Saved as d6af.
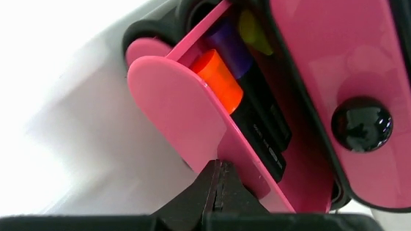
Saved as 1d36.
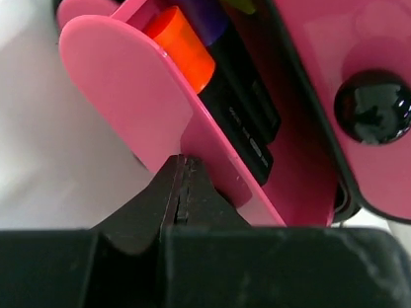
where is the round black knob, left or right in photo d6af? right
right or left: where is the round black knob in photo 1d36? right
